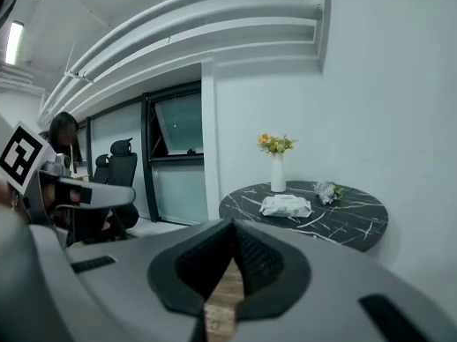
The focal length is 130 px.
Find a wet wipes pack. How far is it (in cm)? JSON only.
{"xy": [286, 206], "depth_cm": 47.2}
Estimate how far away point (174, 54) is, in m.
1.125
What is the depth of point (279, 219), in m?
0.471
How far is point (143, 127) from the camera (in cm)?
146.2
